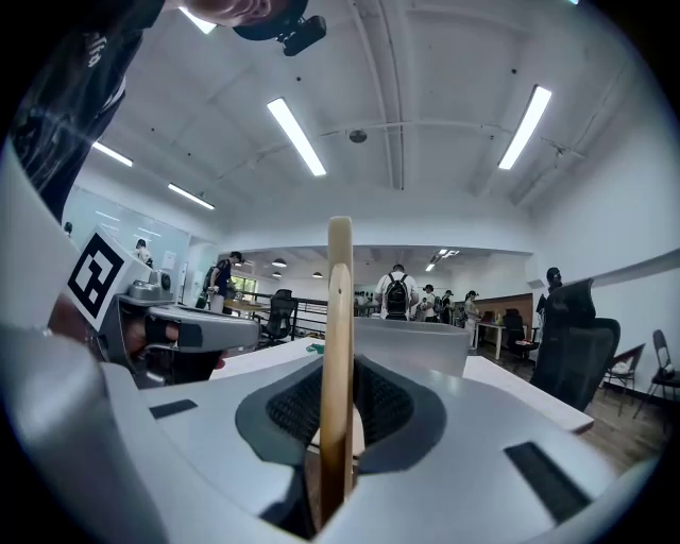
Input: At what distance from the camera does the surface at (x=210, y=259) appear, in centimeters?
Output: About 513.4 cm from the camera.
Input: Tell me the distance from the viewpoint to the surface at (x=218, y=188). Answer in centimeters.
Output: Somewhere near 401.9 cm.
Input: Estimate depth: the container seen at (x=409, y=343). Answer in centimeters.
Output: 39.2 cm, roughly.
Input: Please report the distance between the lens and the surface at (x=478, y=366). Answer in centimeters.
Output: Roughly 76.6 cm.
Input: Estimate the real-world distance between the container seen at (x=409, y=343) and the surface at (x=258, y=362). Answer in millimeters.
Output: They're about 634 mm apart.
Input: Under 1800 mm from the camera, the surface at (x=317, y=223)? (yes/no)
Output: No.
